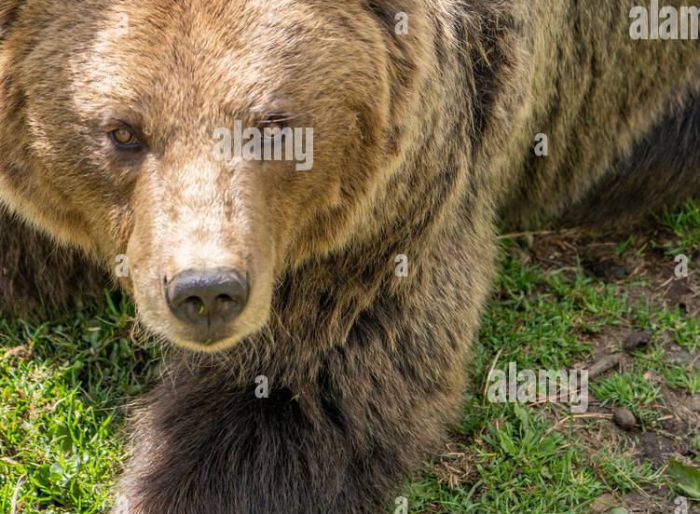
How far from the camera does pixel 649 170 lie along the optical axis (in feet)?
22.0

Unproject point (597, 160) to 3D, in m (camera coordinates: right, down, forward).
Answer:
(1.17, -0.46, 6.54)

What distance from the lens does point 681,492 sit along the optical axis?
540 centimetres

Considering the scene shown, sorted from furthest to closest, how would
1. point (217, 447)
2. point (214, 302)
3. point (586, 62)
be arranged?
point (586, 62) → point (217, 447) → point (214, 302)

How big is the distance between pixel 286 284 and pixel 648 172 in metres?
2.52

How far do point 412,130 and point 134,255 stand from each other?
1106 millimetres

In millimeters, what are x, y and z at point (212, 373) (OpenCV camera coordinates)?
(-503, 429, 5037)

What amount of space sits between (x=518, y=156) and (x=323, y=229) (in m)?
1.59

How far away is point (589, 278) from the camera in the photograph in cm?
638

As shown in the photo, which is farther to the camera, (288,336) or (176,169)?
(288,336)

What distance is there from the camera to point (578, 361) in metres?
5.95

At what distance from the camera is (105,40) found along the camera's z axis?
13.7 ft

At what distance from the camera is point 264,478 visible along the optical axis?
488cm

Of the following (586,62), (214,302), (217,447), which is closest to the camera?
(214,302)

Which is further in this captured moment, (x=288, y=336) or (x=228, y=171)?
(x=288, y=336)

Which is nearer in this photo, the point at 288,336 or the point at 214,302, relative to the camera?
the point at 214,302

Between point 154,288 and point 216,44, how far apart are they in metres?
0.77

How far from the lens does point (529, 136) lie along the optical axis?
5976mm

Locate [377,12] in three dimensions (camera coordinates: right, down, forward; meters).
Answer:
(0.09, -0.81, 4.54)

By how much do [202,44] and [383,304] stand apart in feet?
4.40

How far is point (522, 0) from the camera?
534 centimetres

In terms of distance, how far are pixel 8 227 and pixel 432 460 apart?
192cm

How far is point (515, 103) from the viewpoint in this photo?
5471 mm
